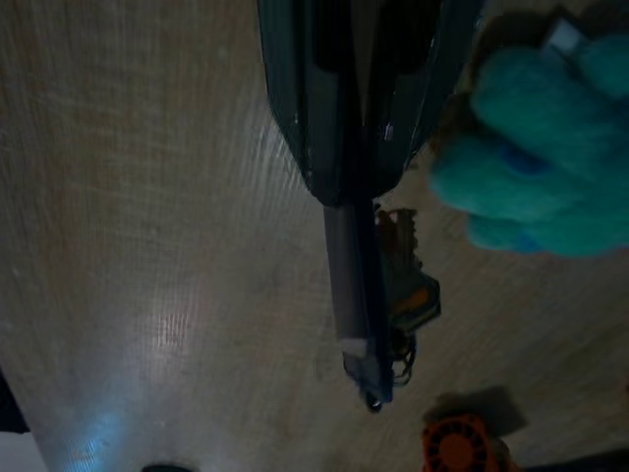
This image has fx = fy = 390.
**Question:** Which one is more distant from the lens: the spot at (430, 243) or the point at (405, 295)?
**Answer:** spot at (430, 243)

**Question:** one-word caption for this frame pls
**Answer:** Gripper

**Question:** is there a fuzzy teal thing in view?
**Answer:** Yes, on the right

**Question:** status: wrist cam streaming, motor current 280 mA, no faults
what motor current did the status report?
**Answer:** 280 mA

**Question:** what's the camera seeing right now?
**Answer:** A dim view of dark gripper fingers over a wood-grain surface, with a strip-like item at their tips, a plush teal object to the right and an orange round part near the bottom.

